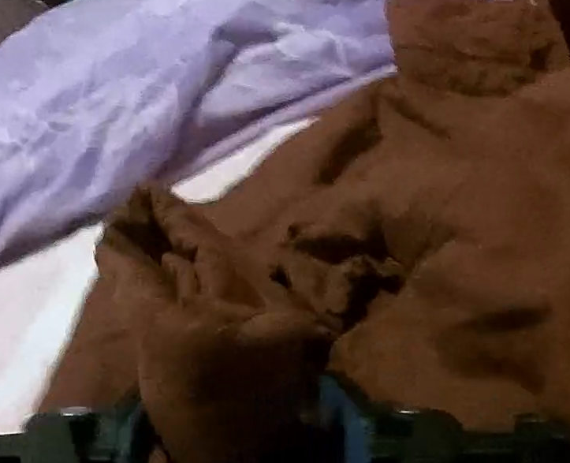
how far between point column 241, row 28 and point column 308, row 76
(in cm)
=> 8.2 centimeters.
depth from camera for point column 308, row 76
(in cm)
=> 41.1 centimeters.
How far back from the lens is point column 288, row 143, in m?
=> 0.293 meters.
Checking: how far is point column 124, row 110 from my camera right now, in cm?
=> 48.5 centimeters.
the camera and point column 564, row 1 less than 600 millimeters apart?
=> Yes.
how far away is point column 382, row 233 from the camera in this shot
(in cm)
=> 17.8 centimeters.
